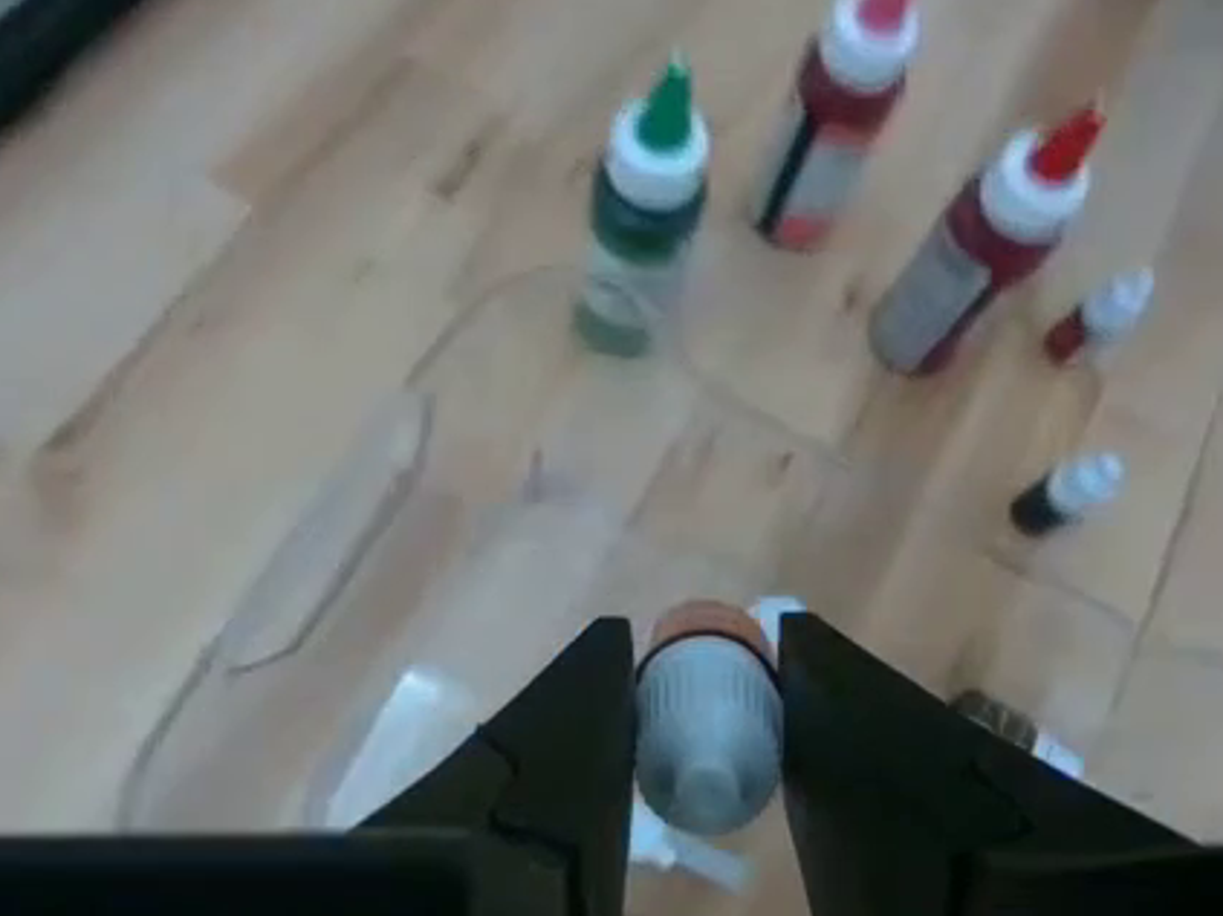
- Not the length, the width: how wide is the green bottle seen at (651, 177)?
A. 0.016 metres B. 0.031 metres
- B
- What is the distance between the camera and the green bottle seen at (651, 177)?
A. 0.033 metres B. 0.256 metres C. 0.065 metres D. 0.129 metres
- B
